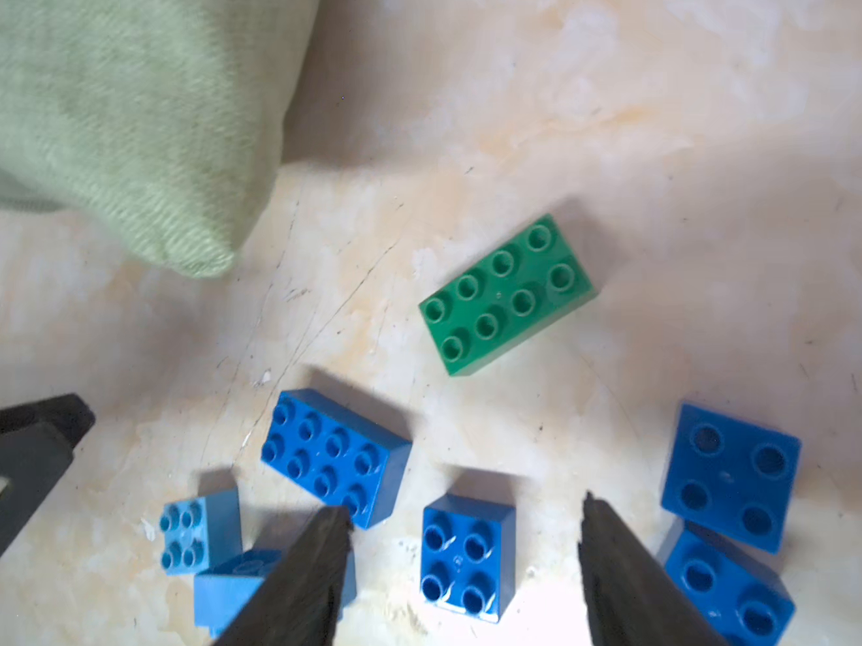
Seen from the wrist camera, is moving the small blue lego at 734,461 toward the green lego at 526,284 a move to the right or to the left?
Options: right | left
left
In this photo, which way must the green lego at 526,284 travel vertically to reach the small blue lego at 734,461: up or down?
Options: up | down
down
